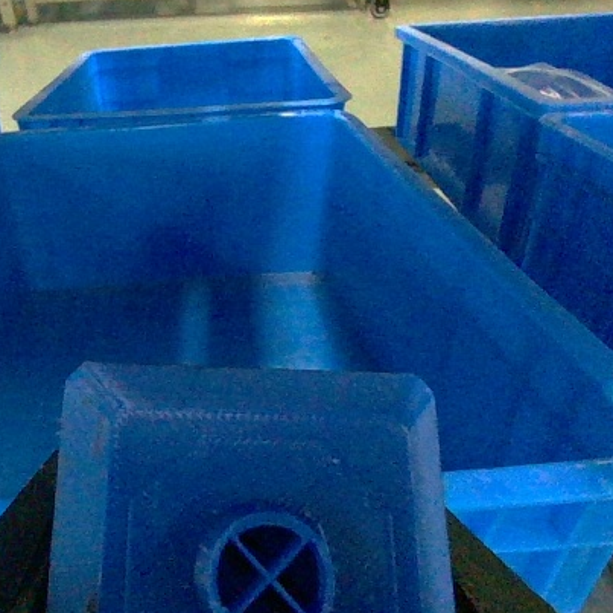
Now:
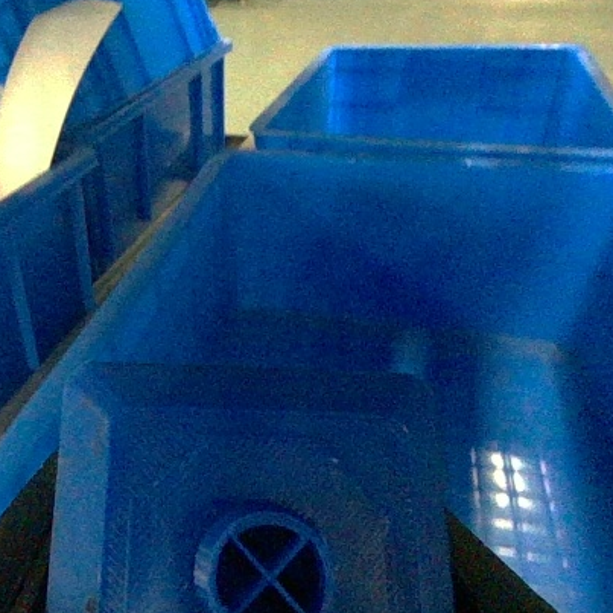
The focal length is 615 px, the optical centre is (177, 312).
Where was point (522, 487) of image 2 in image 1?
hidden
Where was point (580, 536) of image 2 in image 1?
hidden
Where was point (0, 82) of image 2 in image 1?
out of view
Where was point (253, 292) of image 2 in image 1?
[43, 272]
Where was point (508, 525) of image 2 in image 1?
hidden
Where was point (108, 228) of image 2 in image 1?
out of view
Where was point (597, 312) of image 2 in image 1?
[334, 234]
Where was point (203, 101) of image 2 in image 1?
out of view
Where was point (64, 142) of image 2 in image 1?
out of view
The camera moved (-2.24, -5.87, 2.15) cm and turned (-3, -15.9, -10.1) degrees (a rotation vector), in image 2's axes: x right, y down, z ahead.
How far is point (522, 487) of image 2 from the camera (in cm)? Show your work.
In image 1: hidden, so can't triangulate
Estimated depth ≈ 40.8 cm
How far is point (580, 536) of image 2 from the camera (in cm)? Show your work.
In image 1: hidden, so can't triangulate
Estimated depth ≈ 37.4 cm
